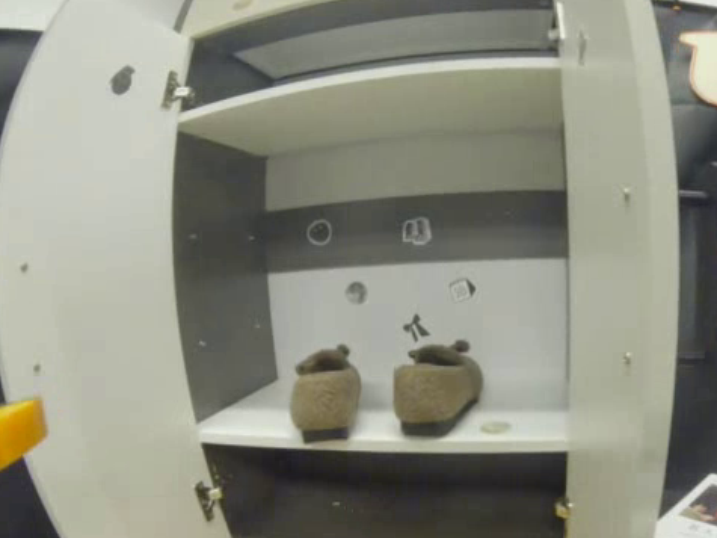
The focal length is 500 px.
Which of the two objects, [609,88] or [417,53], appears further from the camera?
[417,53]

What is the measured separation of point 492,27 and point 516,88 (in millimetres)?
203

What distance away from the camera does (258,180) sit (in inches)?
33.05

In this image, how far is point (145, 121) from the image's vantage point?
539 millimetres

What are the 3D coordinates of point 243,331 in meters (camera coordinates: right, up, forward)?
(-0.185, -0.103, 0.752)

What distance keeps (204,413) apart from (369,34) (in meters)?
0.663

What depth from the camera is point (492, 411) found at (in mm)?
549

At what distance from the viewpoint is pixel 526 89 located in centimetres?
53.8

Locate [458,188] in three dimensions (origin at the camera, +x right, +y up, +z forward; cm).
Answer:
(15.2, 15.0, 76.2)

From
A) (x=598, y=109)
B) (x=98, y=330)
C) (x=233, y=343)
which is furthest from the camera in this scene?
(x=233, y=343)

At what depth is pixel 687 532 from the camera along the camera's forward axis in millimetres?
462

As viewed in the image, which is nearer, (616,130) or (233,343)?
(616,130)

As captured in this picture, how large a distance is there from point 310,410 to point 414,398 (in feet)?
0.370

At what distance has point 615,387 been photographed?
252 millimetres

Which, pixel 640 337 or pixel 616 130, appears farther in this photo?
pixel 616 130

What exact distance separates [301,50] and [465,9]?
10.72 inches

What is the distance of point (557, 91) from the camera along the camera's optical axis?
53.1 centimetres

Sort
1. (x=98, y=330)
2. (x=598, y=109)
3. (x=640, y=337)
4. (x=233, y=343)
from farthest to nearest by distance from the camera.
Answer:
(x=233, y=343) > (x=98, y=330) > (x=598, y=109) > (x=640, y=337)

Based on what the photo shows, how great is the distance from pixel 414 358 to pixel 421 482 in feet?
0.984

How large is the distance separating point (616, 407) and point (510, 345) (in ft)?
1.623

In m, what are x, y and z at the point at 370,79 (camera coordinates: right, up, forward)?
(-0.002, 0.251, 0.524)

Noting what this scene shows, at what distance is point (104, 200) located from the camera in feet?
1.578

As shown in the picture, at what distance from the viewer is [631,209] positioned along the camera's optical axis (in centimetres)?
22.0
